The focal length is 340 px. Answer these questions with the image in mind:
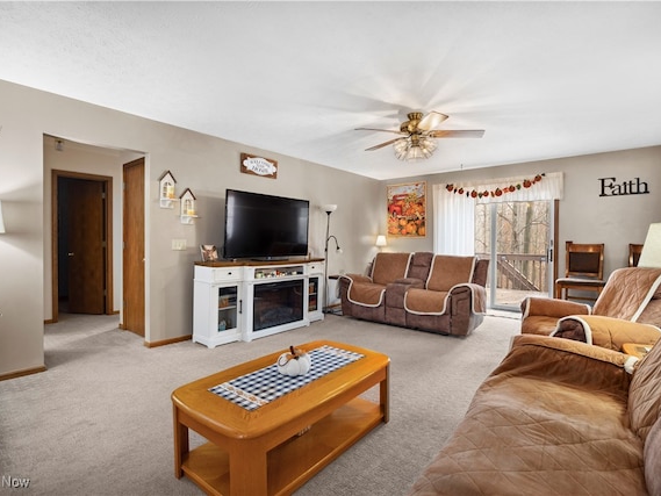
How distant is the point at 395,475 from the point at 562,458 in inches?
34.0

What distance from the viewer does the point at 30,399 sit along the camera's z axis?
2416mm

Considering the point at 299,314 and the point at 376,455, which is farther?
the point at 299,314

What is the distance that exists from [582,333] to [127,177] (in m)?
4.66

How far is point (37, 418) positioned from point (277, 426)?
1830mm

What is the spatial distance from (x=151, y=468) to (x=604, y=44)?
11.4ft

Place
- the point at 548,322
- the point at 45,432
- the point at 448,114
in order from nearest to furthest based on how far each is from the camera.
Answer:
the point at 45,432
the point at 548,322
the point at 448,114

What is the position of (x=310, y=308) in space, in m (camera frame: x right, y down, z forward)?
(-0.27, 0.83, 4.74)

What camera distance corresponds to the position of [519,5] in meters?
1.75

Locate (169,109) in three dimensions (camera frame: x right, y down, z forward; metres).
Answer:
(-1.51, -1.30, 3.26)

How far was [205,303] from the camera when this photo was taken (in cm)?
364

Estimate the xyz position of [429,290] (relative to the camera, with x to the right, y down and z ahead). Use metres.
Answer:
(1.30, 0.56, 4.47)

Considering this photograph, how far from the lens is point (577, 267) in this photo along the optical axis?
468 centimetres

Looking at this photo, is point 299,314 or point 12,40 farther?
point 299,314

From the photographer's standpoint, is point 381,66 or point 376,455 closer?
point 376,455

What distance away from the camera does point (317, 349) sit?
7.55ft

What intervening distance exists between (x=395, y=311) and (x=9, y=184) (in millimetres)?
3995

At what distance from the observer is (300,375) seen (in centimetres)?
183

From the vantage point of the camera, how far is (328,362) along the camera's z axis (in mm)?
2032

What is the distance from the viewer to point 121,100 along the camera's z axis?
10.0 ft

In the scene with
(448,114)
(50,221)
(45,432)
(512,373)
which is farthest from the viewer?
(50,221)

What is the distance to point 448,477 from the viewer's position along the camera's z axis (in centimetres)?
93

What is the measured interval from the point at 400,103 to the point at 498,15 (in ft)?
3.95
